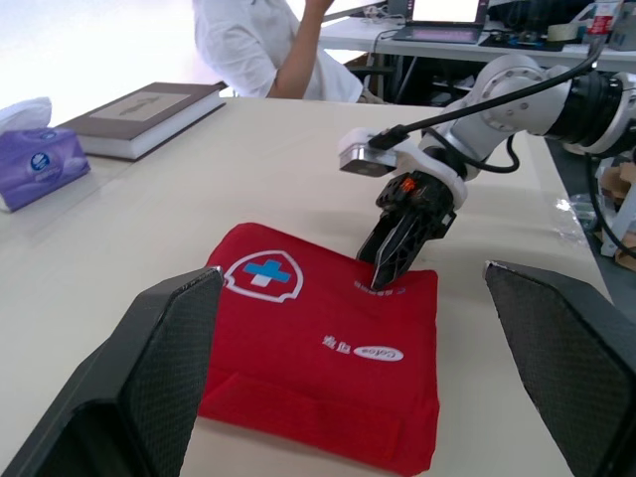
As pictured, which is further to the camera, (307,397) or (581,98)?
(581,98)

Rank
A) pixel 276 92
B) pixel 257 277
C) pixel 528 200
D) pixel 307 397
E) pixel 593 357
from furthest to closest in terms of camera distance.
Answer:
pixel 276 92 > pixel 528 200 > pixel 257 277 > pixel 307 397 > pixel 593 357

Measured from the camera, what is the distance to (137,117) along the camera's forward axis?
2.017ft

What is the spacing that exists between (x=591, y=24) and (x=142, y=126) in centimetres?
134.7

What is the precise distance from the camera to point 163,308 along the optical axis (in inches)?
2.81

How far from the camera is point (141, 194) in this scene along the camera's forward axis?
0.490 metres

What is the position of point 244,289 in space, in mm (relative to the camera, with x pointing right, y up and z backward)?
(-52, -34, -269)

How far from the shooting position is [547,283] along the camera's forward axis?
3.03 inches

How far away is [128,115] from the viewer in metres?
0.619

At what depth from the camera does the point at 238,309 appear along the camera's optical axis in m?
0.254

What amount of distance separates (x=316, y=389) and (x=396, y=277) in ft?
0.379

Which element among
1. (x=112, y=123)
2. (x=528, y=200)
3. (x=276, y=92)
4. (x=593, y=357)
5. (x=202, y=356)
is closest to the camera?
(x=593, y=357)

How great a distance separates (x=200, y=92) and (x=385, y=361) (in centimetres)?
62.6

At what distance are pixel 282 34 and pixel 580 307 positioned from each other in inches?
45.39

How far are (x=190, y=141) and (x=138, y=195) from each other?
163 mm

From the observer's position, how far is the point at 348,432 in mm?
209

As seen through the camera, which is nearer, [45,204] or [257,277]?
[257,277]

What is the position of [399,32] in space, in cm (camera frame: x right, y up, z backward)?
(29.9, 78.0, -145.3)

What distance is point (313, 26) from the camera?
968 millimetres

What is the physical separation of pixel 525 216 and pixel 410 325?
236 mm

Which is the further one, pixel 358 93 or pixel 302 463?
pixel 358 93

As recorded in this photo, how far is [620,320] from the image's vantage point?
0.210 feet

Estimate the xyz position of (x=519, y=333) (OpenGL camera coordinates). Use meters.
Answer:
(0.045, -0.021, -0.088)
